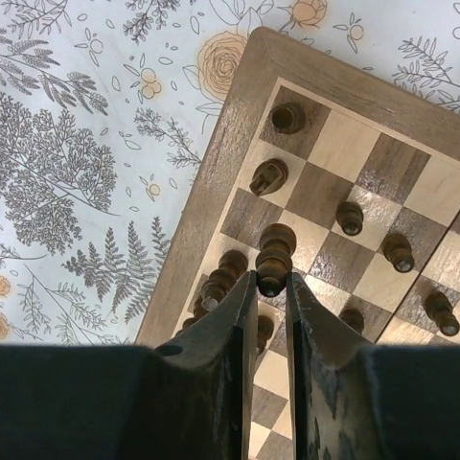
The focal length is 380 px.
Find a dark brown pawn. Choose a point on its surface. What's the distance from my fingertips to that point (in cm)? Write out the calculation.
Where the fingertips would meet: at (269, 283), depth ≈ 14.9 cm
Dark brown pawn: at (437, 306), depth ≈ 21.6 cm
Forward = object depth - fingertip depth = 21.6 - 14.9 = 6.7 cm
Right of the fingertips ≈ 9.6 cm
Down from the fingertips ≈ 2.2 cm
Straight-line distance = √(forward² + right² + down²) = √(6.7² + 9.6² + 2.2²) = 11.9 cm
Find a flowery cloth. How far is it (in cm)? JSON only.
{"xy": [94, 98], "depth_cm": 24.2}
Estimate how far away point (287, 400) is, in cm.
26.0
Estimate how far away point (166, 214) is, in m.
0.259
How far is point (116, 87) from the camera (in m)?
0.238
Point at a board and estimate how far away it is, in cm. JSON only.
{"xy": [433, 177], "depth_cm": 20.4}
